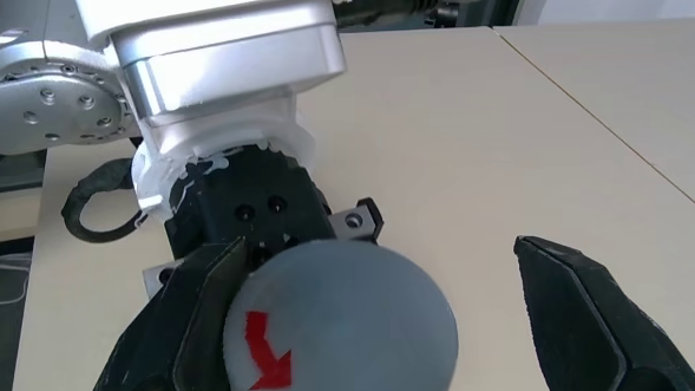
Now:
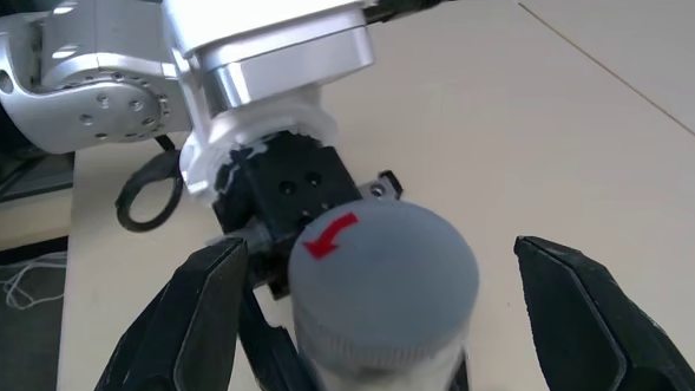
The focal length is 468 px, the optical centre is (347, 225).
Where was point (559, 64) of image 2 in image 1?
[537, 98]
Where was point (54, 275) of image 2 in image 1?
[9, 278]
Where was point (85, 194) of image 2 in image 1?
[47, 199]
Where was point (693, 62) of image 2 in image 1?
[662, 104]
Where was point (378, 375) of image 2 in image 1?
out of view
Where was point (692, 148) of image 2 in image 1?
[659, 188]
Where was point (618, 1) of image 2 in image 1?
[594, 41]
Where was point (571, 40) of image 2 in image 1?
[549, 75]
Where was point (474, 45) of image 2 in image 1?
[456, 73]
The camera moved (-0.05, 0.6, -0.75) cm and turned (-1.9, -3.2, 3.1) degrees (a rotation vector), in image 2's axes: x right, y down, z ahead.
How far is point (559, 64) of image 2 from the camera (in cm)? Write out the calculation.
In image 1: (537, 98)
Lens distortion: small
Corrected for the turn = (537, 98) rotated by (1.9, 3.2, -3.1) degrees = (562, 67)
Disparity in x = 562 - 559 = 3 px, too small to triangulate
Depth by eye: about 61.9 cm
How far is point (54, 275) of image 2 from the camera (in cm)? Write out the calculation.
In image 1: (9, 278)
Lens distortion: small
Corrected for the turn = (9, 278) rotated by (1.9, 3.2, -3.1) degrees = (51, 277)
Disparity in x = 51 - 54 = -3 px, too small to triangulate
Depth by eye: about 119.5 cm
